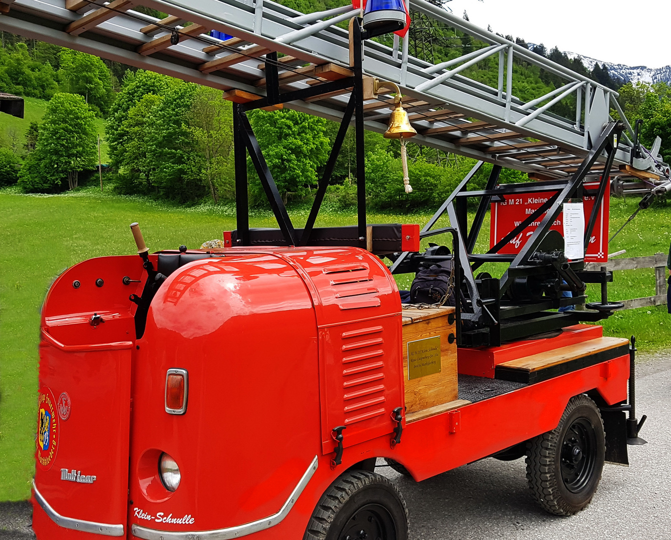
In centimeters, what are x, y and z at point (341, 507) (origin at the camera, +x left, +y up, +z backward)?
(-3, -116, -295)

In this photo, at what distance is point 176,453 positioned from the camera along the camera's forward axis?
2.58 meters

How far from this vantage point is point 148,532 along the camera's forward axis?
2.62 m

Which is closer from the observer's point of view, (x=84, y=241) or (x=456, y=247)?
(x=456, y=247)

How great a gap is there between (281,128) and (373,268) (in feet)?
131

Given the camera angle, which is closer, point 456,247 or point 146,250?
point 146,250

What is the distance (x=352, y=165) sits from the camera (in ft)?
179

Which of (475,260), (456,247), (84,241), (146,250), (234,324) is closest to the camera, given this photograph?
(234,324)

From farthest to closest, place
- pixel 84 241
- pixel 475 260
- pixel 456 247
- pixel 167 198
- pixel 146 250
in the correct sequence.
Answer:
pixel 167 198, pixel 84 241, pixel 475 260, pixel 456 247, pixel 146 250

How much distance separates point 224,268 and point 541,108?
4.05 metres

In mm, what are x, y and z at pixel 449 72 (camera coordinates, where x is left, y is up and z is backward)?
(-906, 1569, -4797)

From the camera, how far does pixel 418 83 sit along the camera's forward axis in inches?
187

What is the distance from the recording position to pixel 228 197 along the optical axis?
4234 centimetres

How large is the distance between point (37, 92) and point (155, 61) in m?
75.5

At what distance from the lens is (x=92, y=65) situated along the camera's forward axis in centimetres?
6638

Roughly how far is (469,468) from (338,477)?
3.17 m

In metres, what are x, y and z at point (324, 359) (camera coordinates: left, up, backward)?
(0.06, -0.44, -2.96)

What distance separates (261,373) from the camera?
8.84 feet

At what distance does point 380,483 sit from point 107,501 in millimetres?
1349

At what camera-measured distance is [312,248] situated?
3555 mm

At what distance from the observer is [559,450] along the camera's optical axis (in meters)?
4.75

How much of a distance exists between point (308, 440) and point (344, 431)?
0.26 metres
